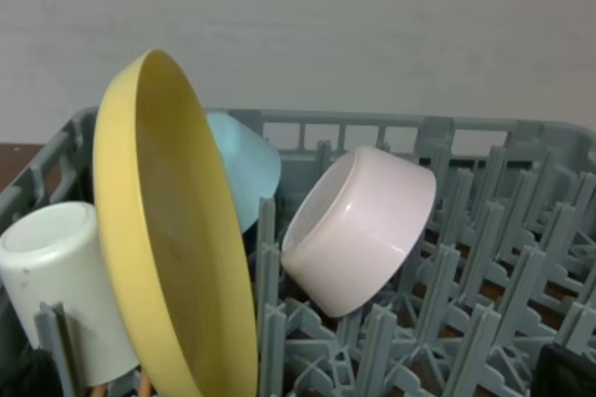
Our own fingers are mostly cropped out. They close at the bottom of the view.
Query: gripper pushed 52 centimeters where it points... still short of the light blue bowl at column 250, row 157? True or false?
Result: false
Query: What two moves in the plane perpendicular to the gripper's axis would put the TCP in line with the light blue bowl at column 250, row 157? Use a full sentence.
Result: The alignment correction needed for the light blue bowl at column 250, row 157 in the gripper's own frame is 2.8 centimeters to the left and 3.3 centimeters down.
